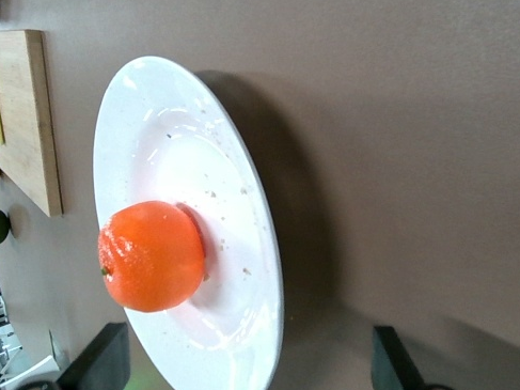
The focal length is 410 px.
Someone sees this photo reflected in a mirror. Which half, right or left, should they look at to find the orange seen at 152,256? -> right
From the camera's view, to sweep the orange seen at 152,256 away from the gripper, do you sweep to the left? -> yes
